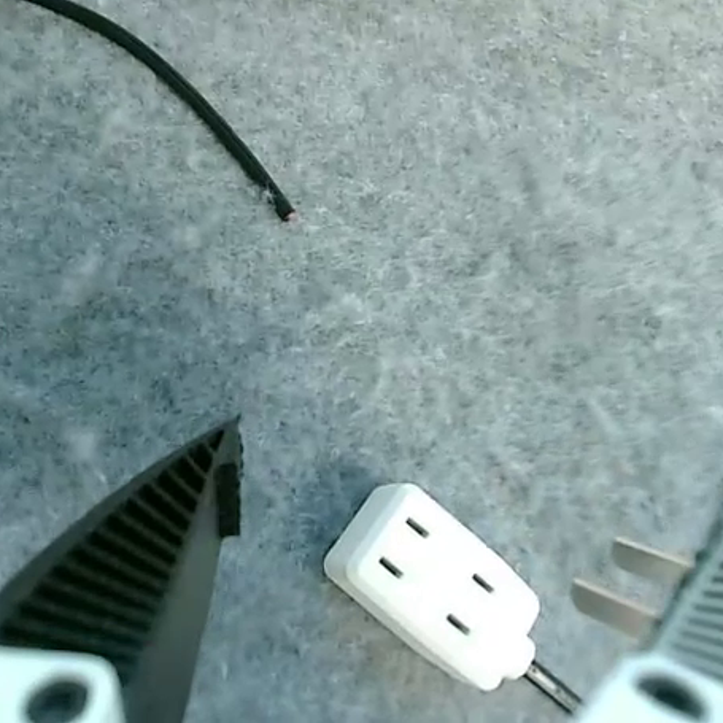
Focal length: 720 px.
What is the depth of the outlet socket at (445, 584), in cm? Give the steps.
Real span: about 2.3 cm
Endpoints: (400, 637), (482, 542)
Span in pixels = sqrt((482 - 400)^2 + (637 - 542)^2) = 125 px
Distance from the camera = focal length * real span / span in pixels = 720 * 2.3 / 125 = 13.2 cm
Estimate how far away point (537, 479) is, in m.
0.147
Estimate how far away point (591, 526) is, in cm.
14.3
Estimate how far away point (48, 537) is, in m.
0.153
